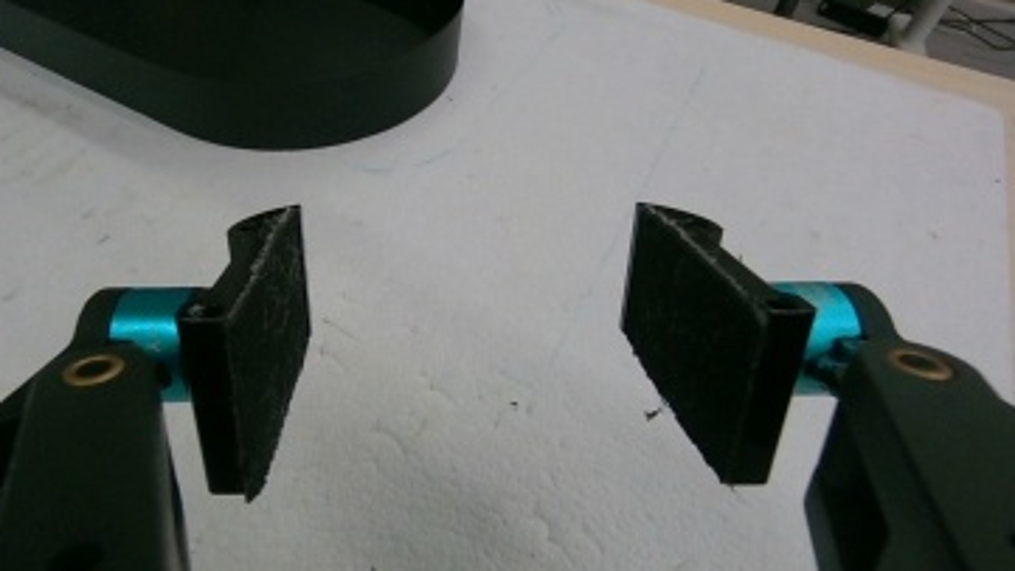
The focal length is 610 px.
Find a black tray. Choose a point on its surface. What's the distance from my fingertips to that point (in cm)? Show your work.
Where the fingertips would meet: pixel (466, 319), depth ~ 11.2 cm
Black tray: pixel (279, 46), depth ~ 28.7 cm
Forward = object depth - fingertip depth = 28.7 - 11.2 = 17.5 cm
Right of the fingertips ~ -7.4 cm
Down from the fingertips ~ -11.8 cm
Distance = sqrt(forward**2 + right**2 + down**2) = sqrt(17.5**2 + (-7.4)**2 + (-11.8)**2) = 22.4 cm
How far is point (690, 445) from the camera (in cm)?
16.3
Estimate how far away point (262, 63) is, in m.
0.278
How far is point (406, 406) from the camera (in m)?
0.168
